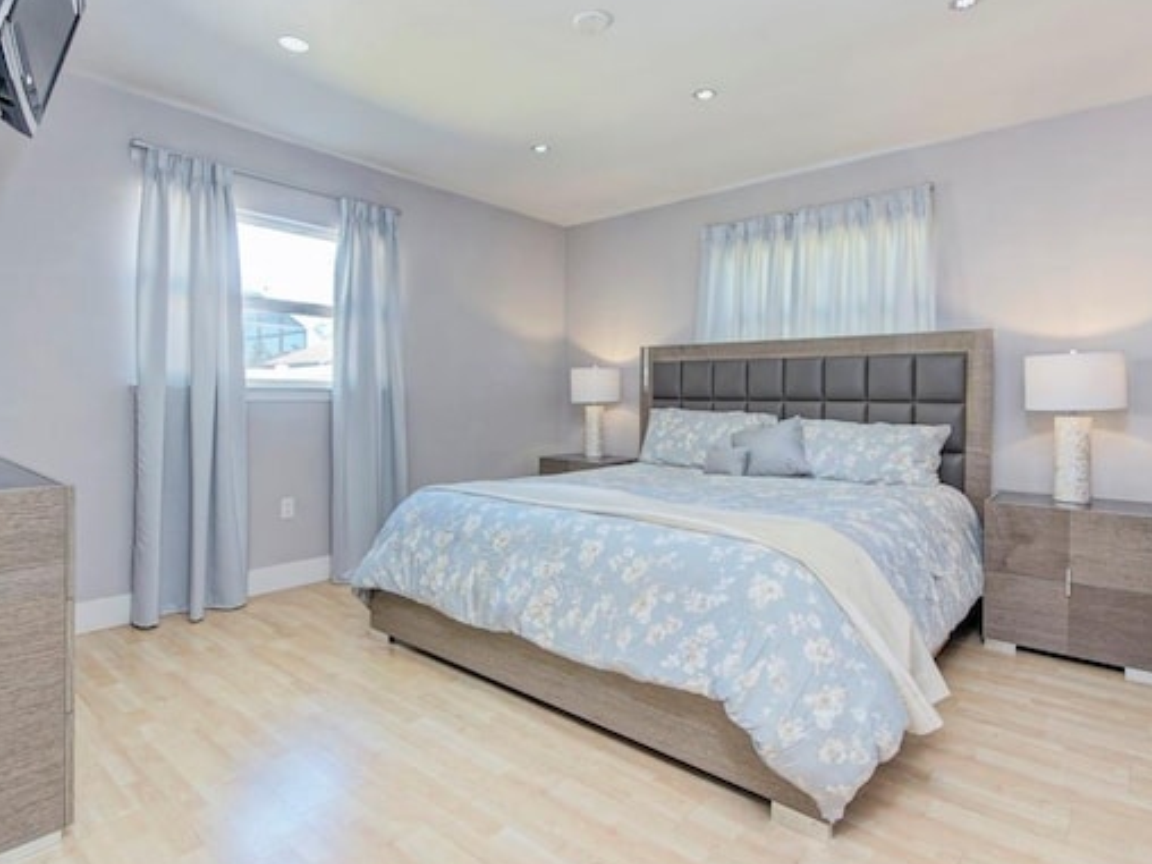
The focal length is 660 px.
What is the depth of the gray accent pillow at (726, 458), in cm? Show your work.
Edge pixels: (704, 460), (748, 460)
Physical span ≈ 24.2 cm
Span in the image = 748 − 704 = 44 px
Distance = focal length × physical span ÷ span in the image = 660 × 24.2 ÷ 44 = 363.0 cm
